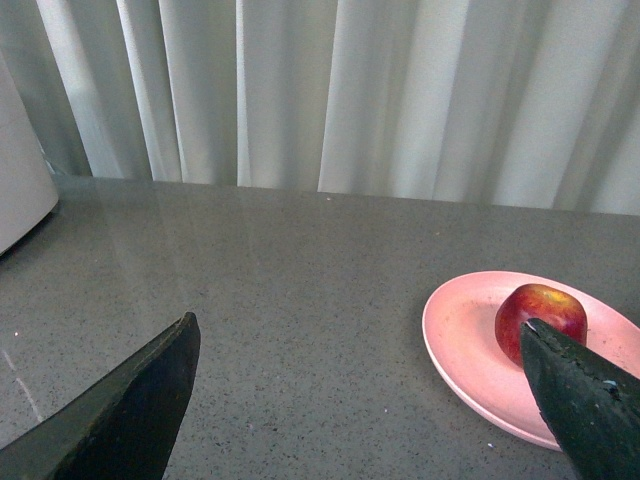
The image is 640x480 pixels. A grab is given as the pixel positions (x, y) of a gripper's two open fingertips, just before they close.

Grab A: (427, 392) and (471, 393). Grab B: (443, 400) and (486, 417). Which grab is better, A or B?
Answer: A

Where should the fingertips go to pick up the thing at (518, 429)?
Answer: [[489, 400], [494, 461]]

